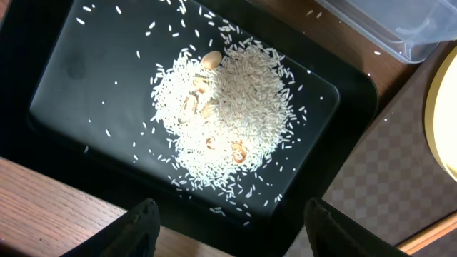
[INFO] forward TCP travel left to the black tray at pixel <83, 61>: 13.3 cm
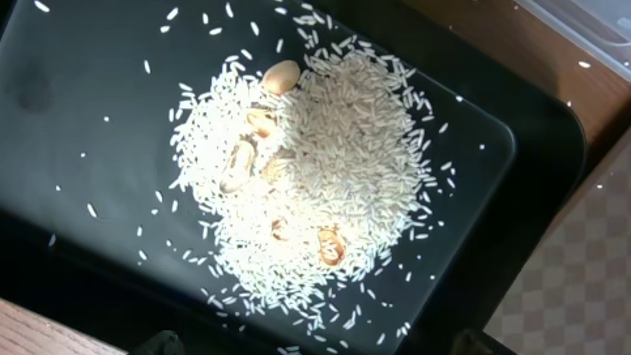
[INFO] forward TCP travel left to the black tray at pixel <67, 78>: 13.4 cm
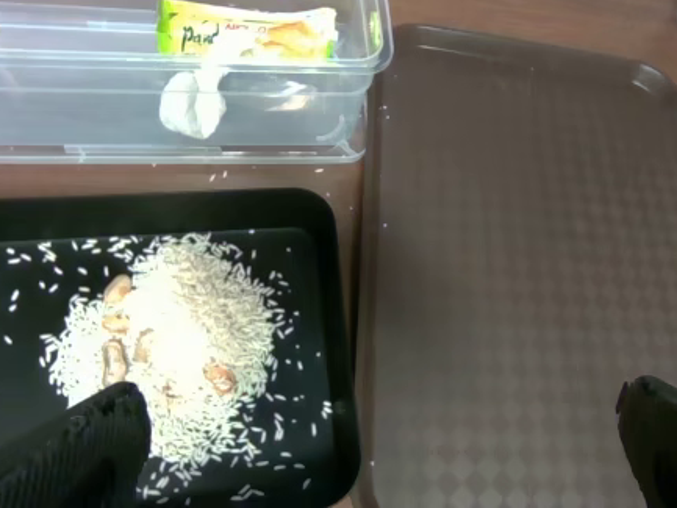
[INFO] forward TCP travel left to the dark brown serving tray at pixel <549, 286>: 24.8 cm
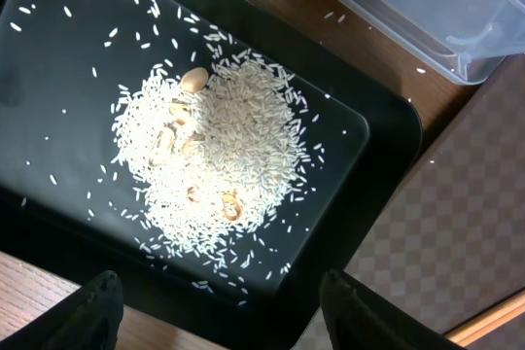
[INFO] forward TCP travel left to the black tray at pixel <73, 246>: 9.8 cm
